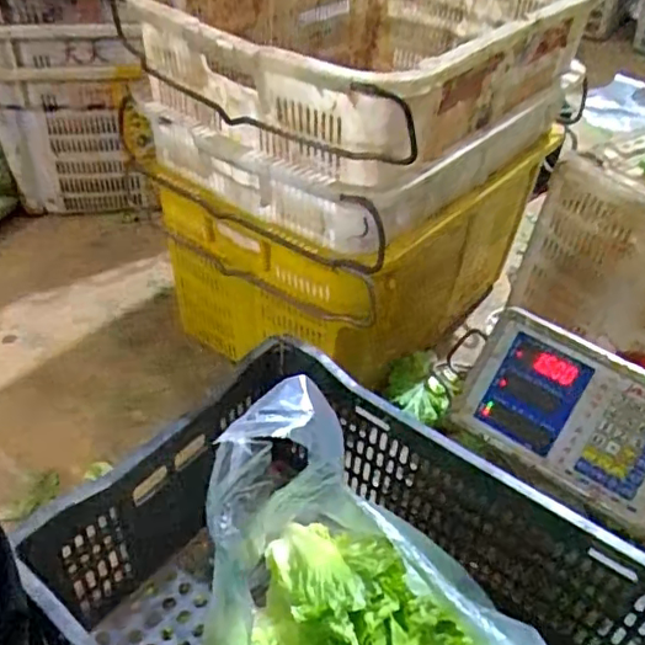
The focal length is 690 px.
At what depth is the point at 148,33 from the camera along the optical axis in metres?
0.905

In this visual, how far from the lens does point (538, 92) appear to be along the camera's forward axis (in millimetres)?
1102

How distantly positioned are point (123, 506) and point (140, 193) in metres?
0.983

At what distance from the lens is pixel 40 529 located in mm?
633

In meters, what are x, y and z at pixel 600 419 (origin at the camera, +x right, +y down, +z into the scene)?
(0.290, 0.101, 0.722)

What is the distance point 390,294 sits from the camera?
102.5 centimetres

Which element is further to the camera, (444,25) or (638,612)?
(444,25)

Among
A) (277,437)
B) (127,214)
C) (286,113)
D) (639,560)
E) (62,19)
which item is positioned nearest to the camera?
(277,437)

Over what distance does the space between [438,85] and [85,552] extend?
0.642 metres

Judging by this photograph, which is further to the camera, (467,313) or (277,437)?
(467,313)

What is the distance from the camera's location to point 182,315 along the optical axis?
4.029 ft

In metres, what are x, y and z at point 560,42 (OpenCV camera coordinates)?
(0.365, -0.429, 1.066)

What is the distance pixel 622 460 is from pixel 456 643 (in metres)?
0.250

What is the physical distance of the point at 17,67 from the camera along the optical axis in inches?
52.62

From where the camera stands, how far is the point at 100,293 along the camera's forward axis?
1381 mm

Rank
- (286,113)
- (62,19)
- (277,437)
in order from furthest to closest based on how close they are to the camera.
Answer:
(62,19) > (286,113) > (277,437)

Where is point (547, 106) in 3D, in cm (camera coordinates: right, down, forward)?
(37.0, -35.6, 114.6)

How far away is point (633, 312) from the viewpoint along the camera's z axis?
3.096 ft

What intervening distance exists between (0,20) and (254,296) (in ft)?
2.324

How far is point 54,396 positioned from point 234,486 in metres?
0.789

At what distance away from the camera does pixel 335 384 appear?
837mm

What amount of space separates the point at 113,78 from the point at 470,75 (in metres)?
0.782

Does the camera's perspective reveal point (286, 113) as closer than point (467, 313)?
Yes
